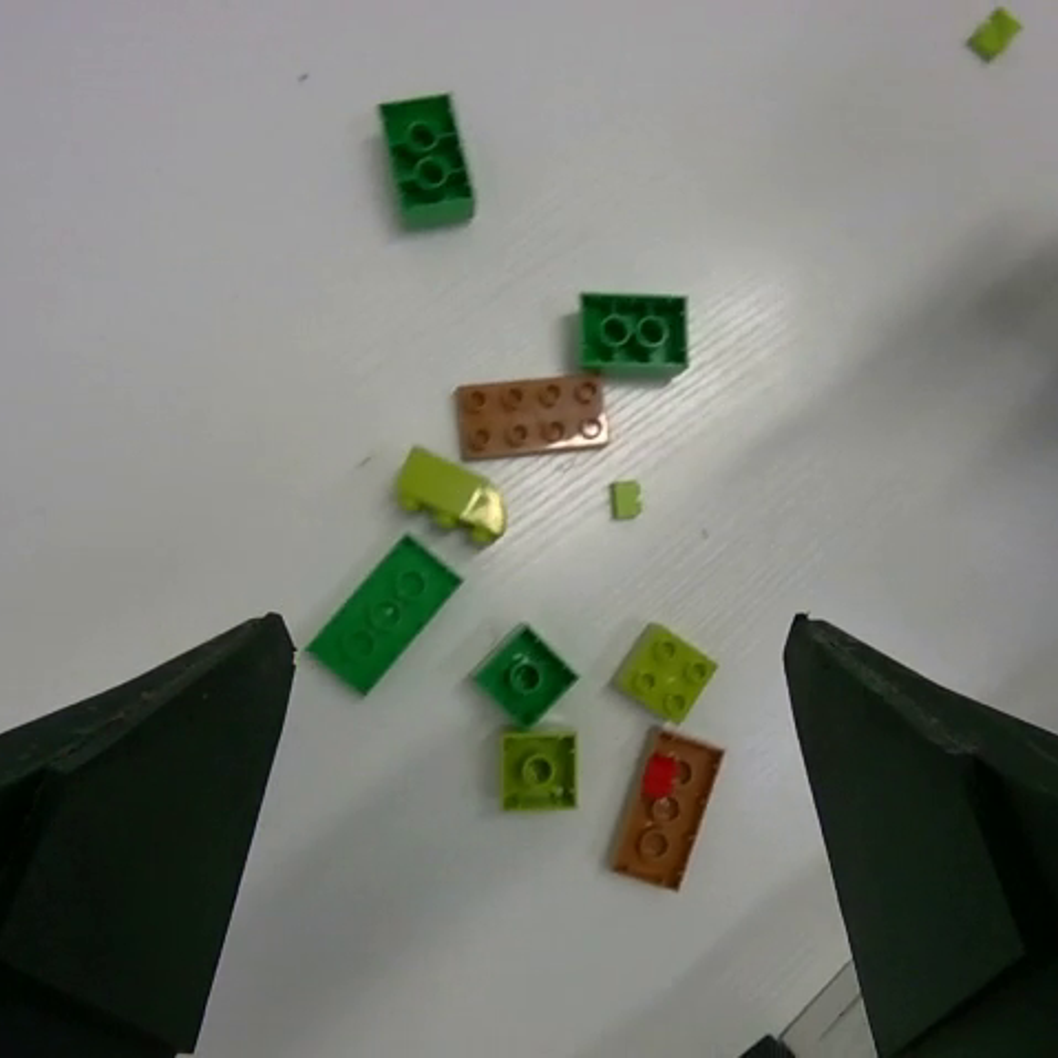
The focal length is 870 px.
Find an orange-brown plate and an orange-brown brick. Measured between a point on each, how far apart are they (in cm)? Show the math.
Orange-brown plate: pixel (533, 420), depth ≈ 37.1 cm
Orange-brown brick: pixel (665, 809), depth ≈ 37.2 cm
Difference in the image plane ≈ 17.7 cm
Depth difference = 37.2 - 37.1 = 0.1 cm
Total distance = √(difference in the image plane² + depth difference²) = √(17.7² + 0.1²) = 17.7 cm
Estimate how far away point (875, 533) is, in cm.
40.3
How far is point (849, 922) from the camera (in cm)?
11.9
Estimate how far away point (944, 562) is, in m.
0.407
